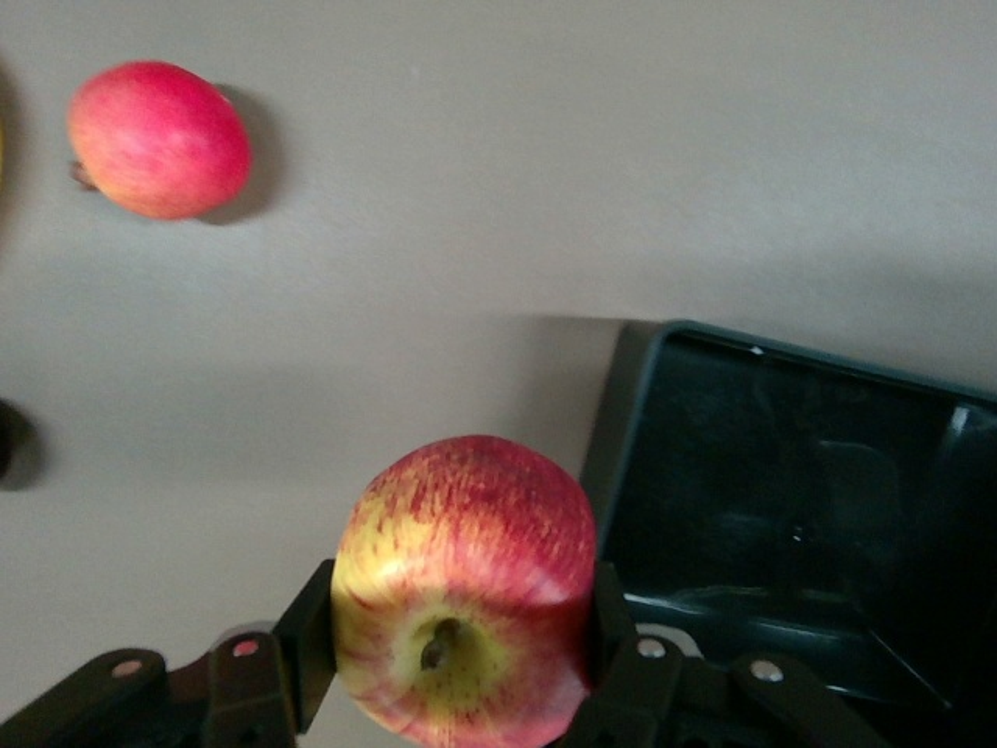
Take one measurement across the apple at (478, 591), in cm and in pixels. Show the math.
Actual size ~ 5.8 cm
Edges: (332, 591), (591, 591)
Apparent size = 591 - 332 = 259 px
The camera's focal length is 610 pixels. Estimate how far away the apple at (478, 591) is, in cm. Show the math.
Distance from the camera = focal length * actual size / apparent size = 610 * 5.8 / 259 = 13.7 cm
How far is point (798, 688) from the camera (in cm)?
10.0
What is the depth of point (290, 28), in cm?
33.2
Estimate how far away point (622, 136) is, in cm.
34.6
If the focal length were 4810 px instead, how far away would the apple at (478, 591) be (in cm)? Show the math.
Distance from the camera = focal length * actual size / apparent size = 4810 * 5.8 / 259 = 107.7 cm
